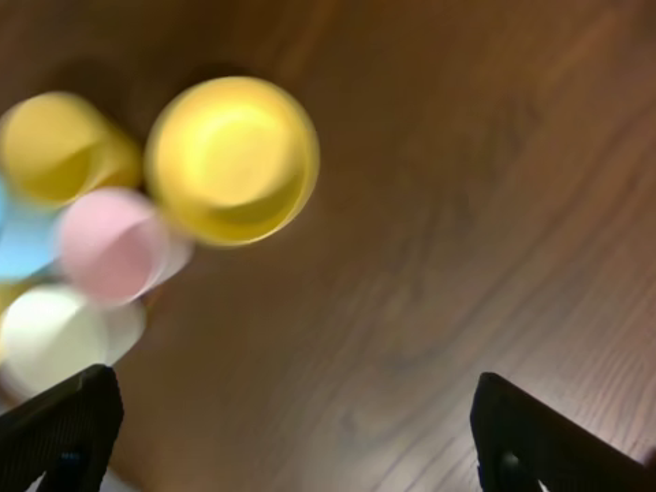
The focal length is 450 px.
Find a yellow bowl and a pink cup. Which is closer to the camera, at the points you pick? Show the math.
Yellow bowl: pixel (231, 152), depth: about 36.0 cm
Pink cup: pixel (125, 252), depth: about 29.7 cm
Depths: 29.7 < 36.0
Closer to the camera: pink cup
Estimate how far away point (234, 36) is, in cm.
36.1
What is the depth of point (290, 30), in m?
0.35
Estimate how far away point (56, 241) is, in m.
0.30
